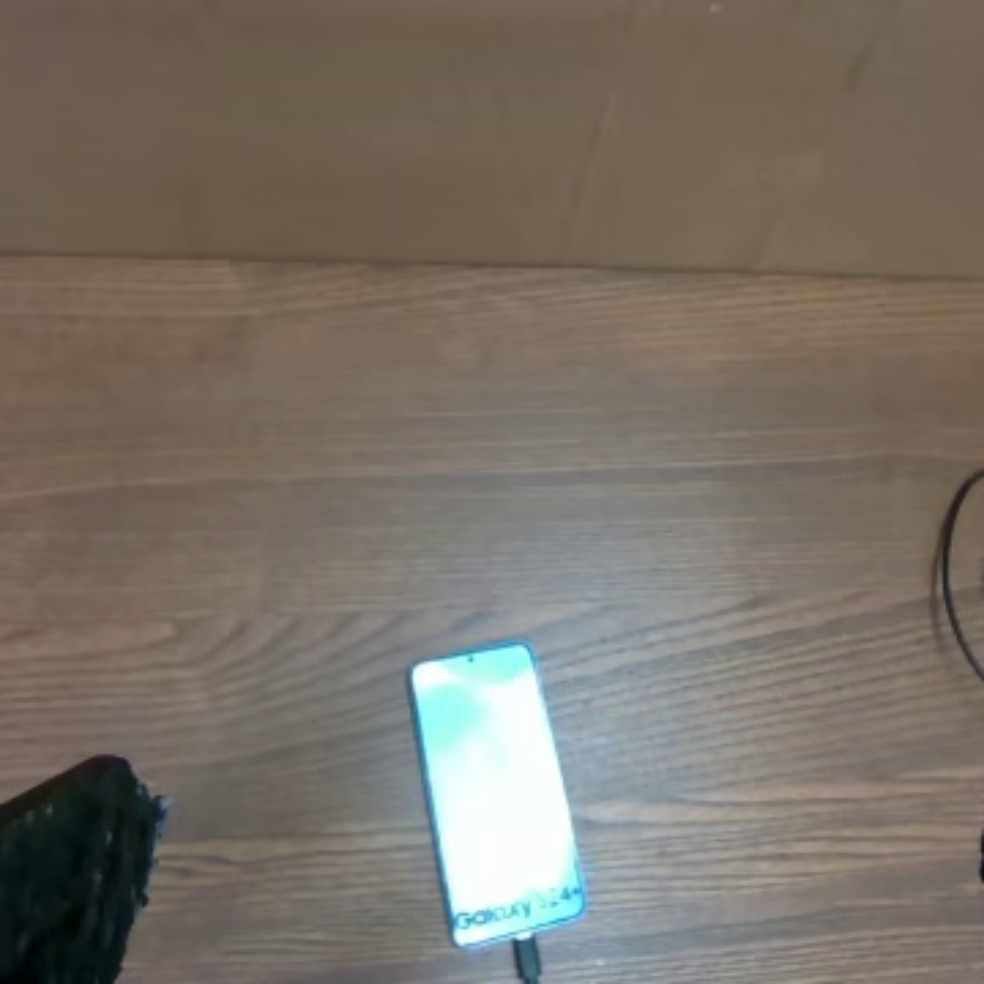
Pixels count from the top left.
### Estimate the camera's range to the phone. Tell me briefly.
The scene depth at the phone is 51.3 centimeters.

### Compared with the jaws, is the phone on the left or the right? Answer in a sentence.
Relative to the end effector, the phone falls on the left.

